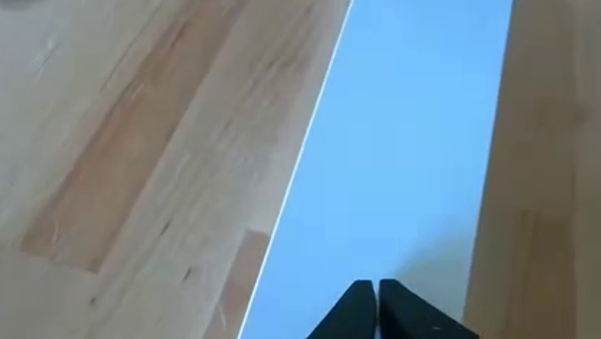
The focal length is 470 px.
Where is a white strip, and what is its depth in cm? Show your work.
Location: (377, 221)
Endpoints: (299, 155), (477, 216)
Size in pixels = √((477 - 299)² + (216 - 155)²) = 188 px
Real size ≈ 4.8 cm
Distance = focal length · real size / size in pixels = 470 · 4.8 / 188 = 12.0 cm
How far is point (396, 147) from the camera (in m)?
0.123
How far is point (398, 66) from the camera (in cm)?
13.1
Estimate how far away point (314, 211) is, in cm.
11.7
